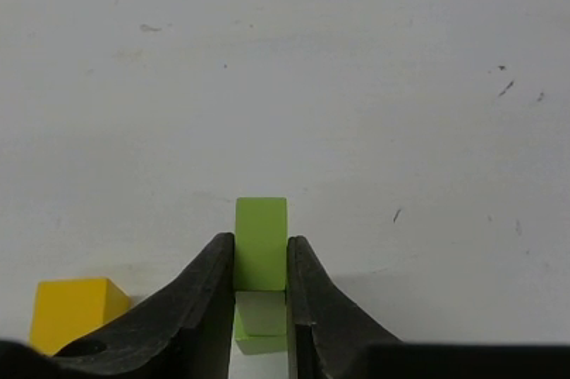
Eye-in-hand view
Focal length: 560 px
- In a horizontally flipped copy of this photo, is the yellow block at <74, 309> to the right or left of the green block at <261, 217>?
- Right
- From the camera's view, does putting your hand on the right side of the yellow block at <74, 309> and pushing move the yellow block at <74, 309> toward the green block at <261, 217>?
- No
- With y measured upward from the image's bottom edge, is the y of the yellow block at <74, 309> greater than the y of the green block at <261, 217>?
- No
